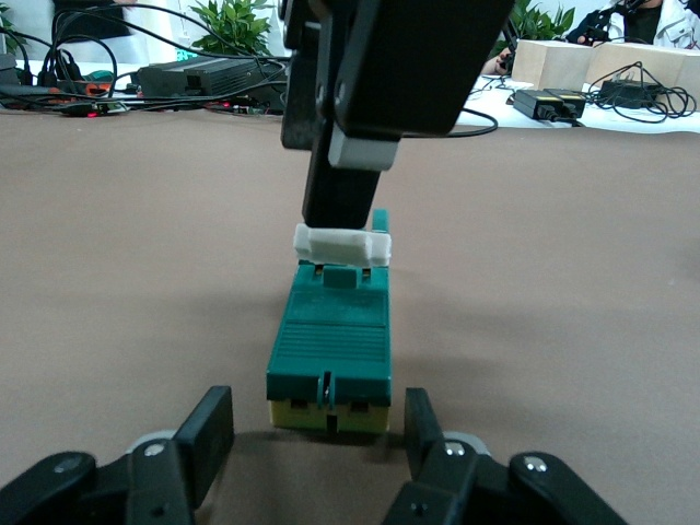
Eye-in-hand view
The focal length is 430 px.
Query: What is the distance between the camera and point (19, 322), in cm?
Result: Somewhere near 20.8 centimetres.
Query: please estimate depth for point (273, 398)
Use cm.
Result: 14.7 centimetres, roughly.
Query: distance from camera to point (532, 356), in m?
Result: That's 0.194 metres.
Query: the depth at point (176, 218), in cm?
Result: Close to 31.4 centimetres.
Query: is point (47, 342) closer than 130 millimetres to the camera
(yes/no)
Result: no
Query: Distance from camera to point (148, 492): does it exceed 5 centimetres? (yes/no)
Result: yes
